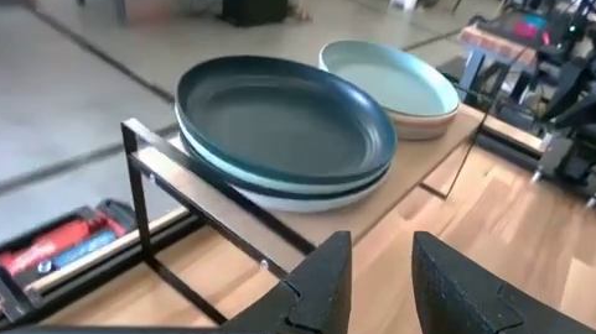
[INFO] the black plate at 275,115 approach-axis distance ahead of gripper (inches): 11.3
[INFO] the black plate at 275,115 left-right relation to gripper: left
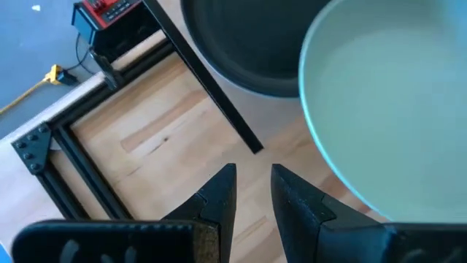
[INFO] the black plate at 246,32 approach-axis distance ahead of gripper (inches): 6.0
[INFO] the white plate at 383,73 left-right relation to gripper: right
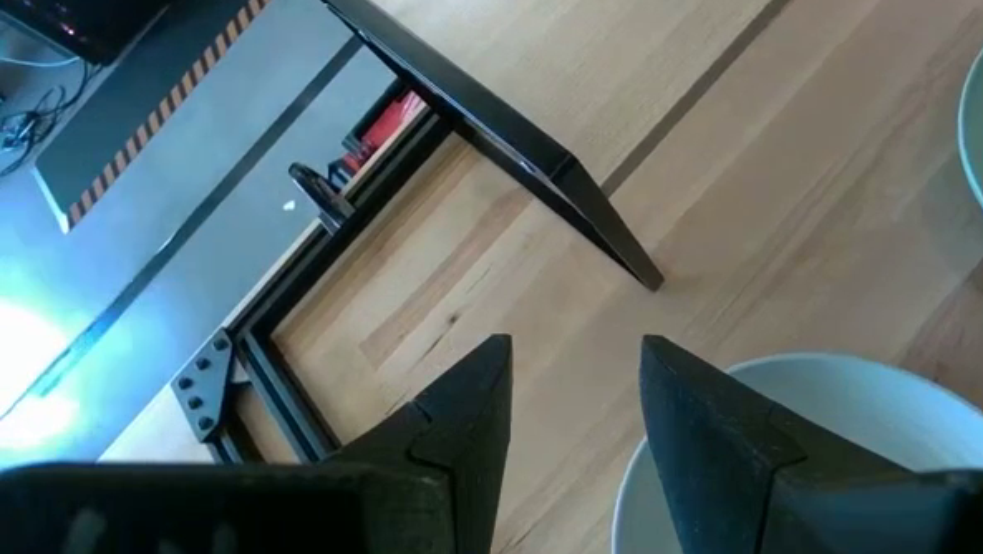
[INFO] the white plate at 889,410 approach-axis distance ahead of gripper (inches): 4.9
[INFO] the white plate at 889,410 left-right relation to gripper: right
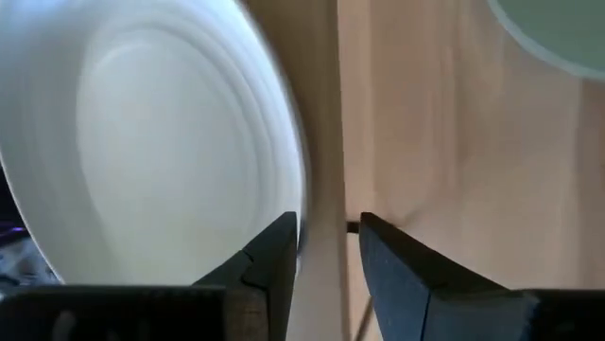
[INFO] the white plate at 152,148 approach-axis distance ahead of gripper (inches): 2.4
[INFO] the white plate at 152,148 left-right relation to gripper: left
